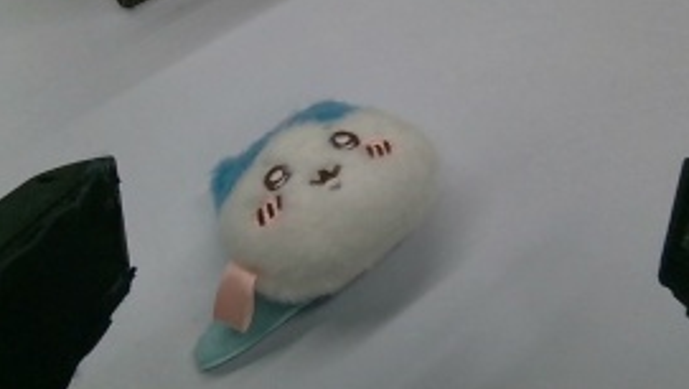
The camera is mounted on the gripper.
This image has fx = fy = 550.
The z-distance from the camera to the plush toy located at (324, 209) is 6 inches.
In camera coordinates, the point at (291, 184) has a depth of 6 inches.
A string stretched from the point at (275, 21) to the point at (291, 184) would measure 4 inches.
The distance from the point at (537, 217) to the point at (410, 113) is 2 inches.
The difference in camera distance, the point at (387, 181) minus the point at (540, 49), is -2 inches.
